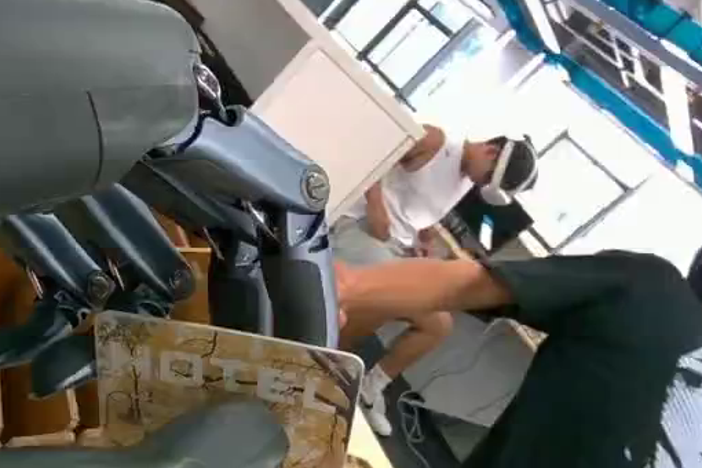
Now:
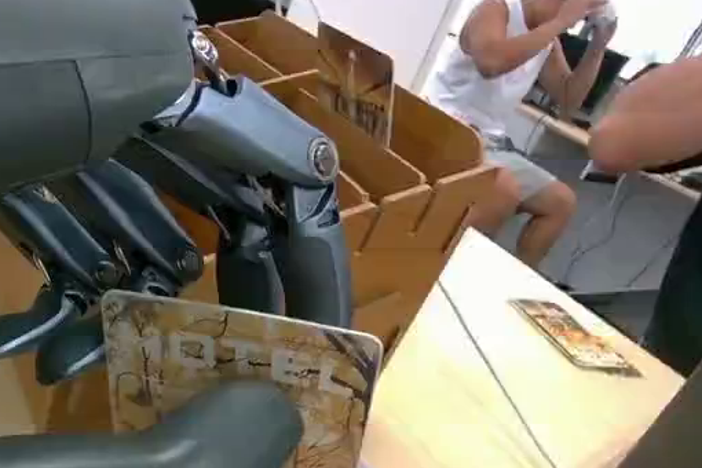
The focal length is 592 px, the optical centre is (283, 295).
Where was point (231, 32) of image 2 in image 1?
hidden
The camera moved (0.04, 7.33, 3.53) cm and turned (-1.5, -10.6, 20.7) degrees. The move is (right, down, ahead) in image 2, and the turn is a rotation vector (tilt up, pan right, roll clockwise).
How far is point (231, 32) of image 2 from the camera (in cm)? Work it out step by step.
Same point in image 1: hidden, so can't triangulate
Depth by eye ~ 33.4 cm
